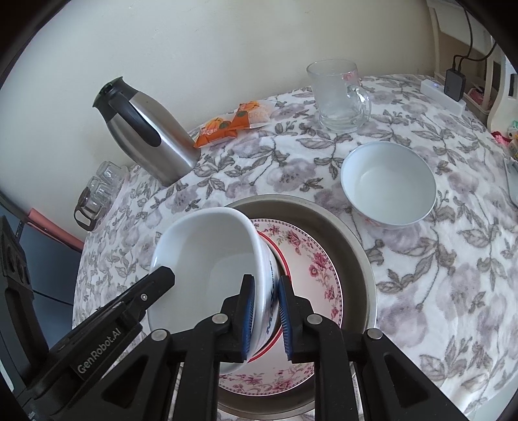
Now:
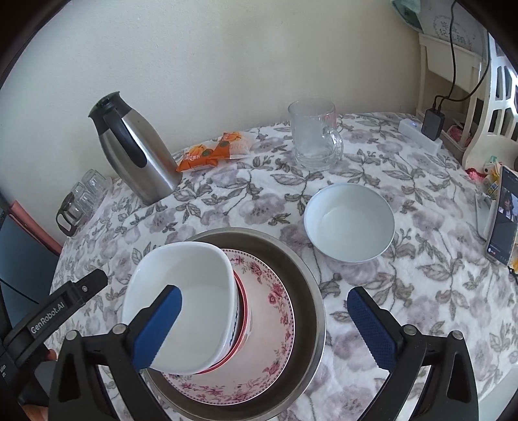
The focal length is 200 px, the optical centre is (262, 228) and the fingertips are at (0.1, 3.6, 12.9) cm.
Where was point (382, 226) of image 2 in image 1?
[423, 186]
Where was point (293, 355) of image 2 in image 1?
[342, 334]
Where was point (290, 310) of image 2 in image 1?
[336, 282]
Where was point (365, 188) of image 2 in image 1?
[400, 147]
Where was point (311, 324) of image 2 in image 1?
[360, 298]
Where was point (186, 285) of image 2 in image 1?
[210, 258]
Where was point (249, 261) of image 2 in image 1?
[286, 230]
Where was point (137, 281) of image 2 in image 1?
[158, 261]
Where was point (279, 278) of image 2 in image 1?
[322, 246]
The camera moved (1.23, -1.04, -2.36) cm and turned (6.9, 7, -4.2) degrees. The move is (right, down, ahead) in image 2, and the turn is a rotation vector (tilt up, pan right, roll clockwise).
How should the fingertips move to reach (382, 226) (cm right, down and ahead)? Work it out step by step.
Same point in image 1: (423, 186)
Lens distortion: too large to triangulate
Estimated depth ≈ 21.9 cm
Right of the camera ≈ 15.2 cm
Down from the camera ≈ -0.2 cm
Offset = (right, down, depth) − fingertips = (15.2, -0.2, 21.9) − (0.1, 3.6, 12.9) = (15.1, -3.8, 9.0) cm
Would the fingertips close on that exact spot? no
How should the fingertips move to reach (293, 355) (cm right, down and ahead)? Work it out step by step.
Same point in image 1: (342, 334)
Lens distortion: too large to triangulate
Estimated depth ≈ 15.1 cm
Right of the camera ≈ 2.8 cm
Down from the camera ≈ 11.3 cm
Offset = (right, down, depth) − fingertips = (2.8, 11.3, 15.1) − (0.1, 3.6, 12.9) = (2.7, 7.7, 2.2) cm
Would the fingertips close on that exact spot? no
